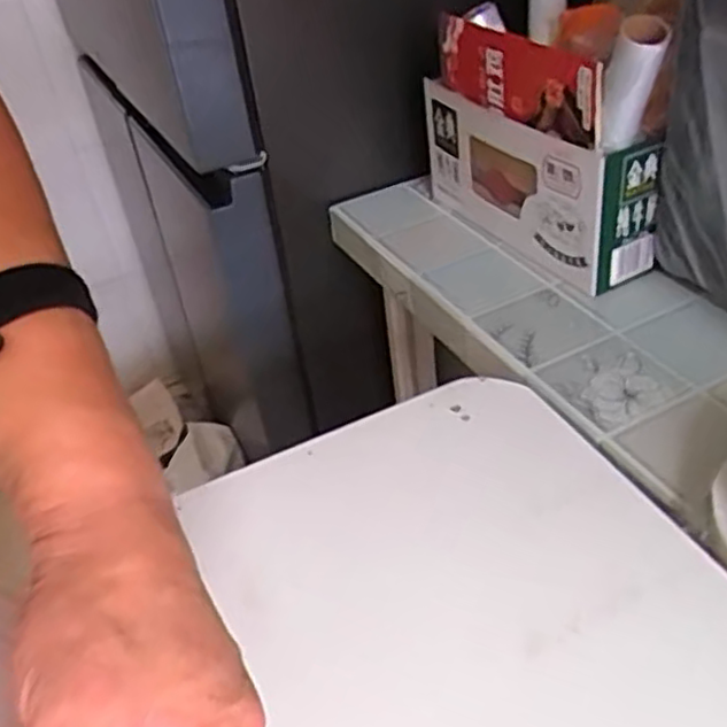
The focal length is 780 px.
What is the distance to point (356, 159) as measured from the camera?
102.7 centimetres

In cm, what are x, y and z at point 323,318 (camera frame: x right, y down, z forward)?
(-5.2, -5.9, 103.1)

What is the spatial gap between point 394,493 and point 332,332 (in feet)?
1.58

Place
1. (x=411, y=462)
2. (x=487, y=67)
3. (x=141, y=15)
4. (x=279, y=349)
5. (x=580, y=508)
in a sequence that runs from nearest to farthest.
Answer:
(x=580, y=508)
(x=411, y=462)
(x=487, y=67)
(x=141, y=15)
(x=279, y=349)

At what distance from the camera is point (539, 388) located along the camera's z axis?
0.64m

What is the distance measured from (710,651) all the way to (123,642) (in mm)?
345

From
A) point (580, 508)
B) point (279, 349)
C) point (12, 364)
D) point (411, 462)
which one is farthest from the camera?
point (279, 349)

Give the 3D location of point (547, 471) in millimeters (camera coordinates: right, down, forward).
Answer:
(133, 78, 562)

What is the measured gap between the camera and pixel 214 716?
0.859ft

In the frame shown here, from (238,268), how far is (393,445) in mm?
433

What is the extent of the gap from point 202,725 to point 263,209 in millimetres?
712

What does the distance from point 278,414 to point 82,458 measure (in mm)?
853

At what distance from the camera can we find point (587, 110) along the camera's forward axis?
631 millimetres

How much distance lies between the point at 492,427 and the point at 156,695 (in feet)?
1.29

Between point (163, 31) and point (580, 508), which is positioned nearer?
point (580, 508)

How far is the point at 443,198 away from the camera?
88.5 centimetres

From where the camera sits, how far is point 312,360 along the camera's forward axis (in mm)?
1050

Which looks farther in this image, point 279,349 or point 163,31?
point 279,349

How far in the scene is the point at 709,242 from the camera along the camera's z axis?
26.04 inches

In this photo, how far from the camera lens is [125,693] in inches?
9.67

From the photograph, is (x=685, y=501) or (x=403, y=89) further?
(x=403, y=89)

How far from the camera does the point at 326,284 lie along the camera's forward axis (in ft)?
3.31

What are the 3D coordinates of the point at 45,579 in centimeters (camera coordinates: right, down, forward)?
(-10.6, 7.2, 26.4)
